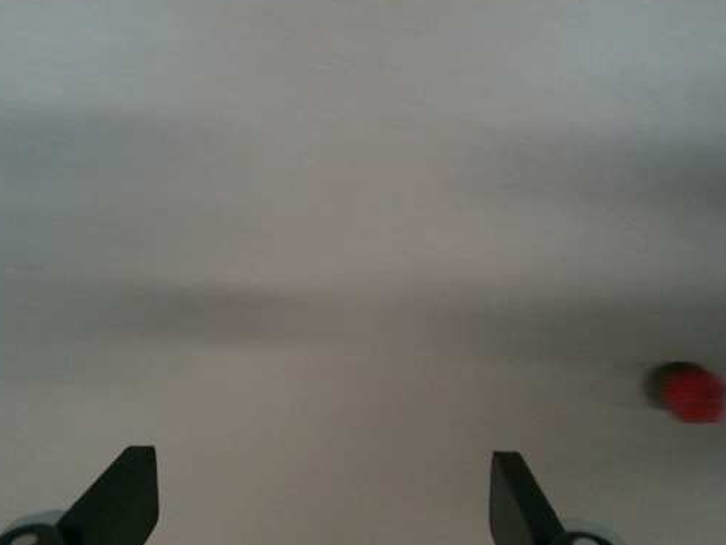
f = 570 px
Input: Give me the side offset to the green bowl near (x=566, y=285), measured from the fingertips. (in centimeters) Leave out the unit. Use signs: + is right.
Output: not visible
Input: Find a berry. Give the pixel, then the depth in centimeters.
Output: (x=691, y=391), 30.6 cm
